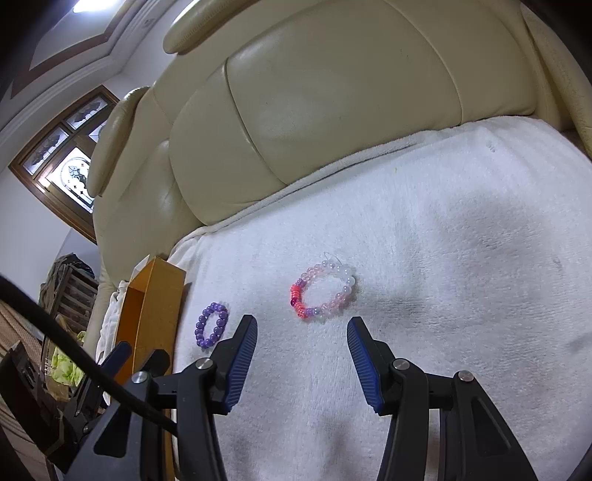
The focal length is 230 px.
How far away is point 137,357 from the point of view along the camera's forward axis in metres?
0.23

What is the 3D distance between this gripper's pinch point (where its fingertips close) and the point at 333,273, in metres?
0.07

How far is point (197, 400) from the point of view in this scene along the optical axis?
57mm

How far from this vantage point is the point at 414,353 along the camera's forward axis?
0.12 metres

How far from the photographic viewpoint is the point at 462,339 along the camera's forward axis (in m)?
0.11

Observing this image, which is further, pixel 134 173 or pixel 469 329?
pixel 134 173

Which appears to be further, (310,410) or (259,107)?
(259,107)

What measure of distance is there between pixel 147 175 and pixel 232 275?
16.65 inches

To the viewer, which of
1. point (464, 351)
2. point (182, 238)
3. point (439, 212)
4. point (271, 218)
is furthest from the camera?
point (182, 238)

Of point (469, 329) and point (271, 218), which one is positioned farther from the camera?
point (271, 218)

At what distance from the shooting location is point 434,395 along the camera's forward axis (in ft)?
0.20

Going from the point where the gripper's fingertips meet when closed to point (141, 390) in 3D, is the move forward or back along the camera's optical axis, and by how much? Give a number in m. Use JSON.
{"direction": "back", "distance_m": 0.072}

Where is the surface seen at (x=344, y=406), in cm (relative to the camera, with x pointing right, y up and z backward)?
(3.1, -9.8, -12.8)

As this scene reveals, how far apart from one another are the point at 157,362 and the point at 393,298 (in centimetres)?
18.3

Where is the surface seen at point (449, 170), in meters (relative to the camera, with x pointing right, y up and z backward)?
(0.145, 0.087, -0.172)

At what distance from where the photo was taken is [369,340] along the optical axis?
94 mm

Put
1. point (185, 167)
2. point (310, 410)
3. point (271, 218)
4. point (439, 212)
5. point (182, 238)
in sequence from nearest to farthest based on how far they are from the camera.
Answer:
point (310, 410) < point (439, 212) < point (271, 218) < point (185, 167) < point (182, 238)

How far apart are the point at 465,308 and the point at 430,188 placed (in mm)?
115

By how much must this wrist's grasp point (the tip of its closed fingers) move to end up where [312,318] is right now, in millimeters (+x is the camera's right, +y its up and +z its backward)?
(10, -10, -50)

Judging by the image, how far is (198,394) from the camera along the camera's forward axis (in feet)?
0.20

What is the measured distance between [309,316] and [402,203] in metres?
0.13

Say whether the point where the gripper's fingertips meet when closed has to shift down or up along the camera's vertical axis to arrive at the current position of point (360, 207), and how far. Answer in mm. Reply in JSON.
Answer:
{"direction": "up", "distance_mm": 88}

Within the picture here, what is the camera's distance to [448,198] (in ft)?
0.53

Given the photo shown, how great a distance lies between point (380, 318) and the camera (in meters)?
0.15

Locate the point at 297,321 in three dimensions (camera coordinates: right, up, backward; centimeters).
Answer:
(-0.2, -5.1, -18.6)

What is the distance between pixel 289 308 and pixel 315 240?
0.237 ft

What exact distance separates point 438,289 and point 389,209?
89 mm
